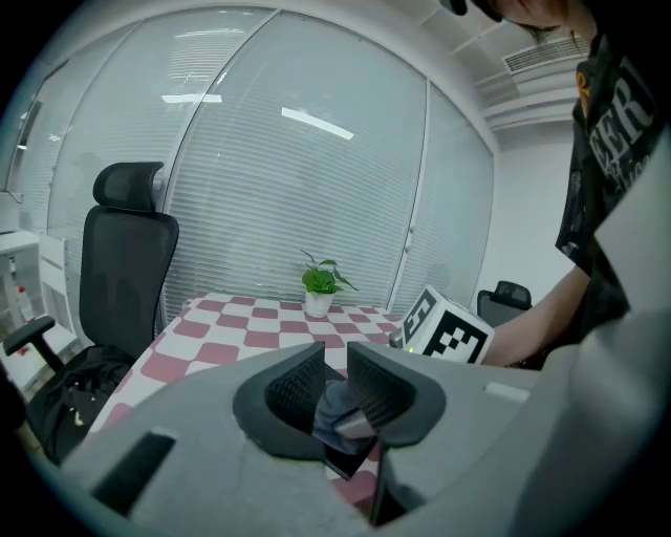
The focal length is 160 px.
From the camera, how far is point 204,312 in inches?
14.90

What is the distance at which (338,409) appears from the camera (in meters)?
0.14

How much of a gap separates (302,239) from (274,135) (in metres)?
0.44

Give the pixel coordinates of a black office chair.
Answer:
(125, 261)

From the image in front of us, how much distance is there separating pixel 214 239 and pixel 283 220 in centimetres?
27.6

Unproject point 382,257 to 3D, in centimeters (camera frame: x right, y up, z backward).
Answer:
(22.7, 4.4, -76.5)

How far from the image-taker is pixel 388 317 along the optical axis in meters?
0.68

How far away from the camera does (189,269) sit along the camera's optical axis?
489mm

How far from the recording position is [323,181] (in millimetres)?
600

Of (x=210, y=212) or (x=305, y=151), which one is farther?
(x=305, y=151)

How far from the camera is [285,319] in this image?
0.48 metres

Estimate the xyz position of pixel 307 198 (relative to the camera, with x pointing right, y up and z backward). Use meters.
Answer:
(-0.113, 0.268, -0.594)

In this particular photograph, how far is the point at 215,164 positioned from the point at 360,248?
69.0 centimetres

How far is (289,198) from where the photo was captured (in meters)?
0.57

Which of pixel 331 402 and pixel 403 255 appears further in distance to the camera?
pixel 403 255

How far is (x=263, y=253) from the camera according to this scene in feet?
1.90

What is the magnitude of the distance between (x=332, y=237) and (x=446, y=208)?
79.0 centimetres

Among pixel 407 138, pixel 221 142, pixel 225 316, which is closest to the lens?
pixel 225 316
